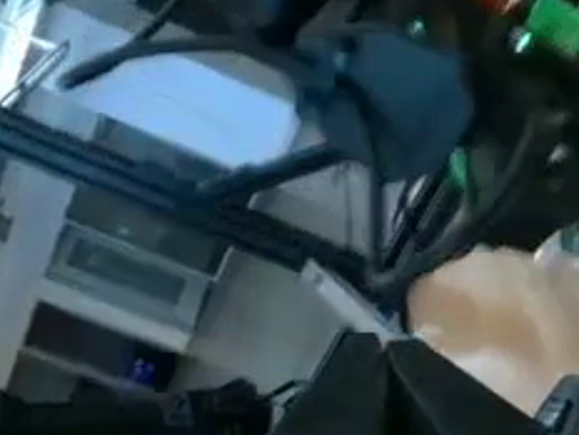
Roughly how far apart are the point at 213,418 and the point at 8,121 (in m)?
0.383

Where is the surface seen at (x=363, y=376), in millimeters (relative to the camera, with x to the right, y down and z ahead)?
(8, 18, 89)

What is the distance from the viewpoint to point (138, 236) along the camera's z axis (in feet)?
15.637

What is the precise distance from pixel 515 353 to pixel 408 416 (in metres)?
0.507

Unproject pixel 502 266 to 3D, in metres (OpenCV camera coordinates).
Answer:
(0.169, 0.039, 0.636)

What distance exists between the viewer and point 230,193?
792mm

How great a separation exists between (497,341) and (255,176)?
0.966 ft

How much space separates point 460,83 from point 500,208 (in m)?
0.065

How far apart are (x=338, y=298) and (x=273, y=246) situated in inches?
3.27

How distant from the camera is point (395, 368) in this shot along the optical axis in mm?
93

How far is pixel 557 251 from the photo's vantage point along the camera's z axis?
0.562 m

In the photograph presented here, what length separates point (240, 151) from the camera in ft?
14.826

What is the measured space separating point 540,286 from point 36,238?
4499mm

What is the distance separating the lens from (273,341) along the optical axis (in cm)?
468.4

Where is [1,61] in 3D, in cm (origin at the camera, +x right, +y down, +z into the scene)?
(-157.7, -85.2, 446.2)

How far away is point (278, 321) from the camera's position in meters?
4.664

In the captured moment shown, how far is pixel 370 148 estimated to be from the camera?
1.094ft

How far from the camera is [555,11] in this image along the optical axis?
0.604m
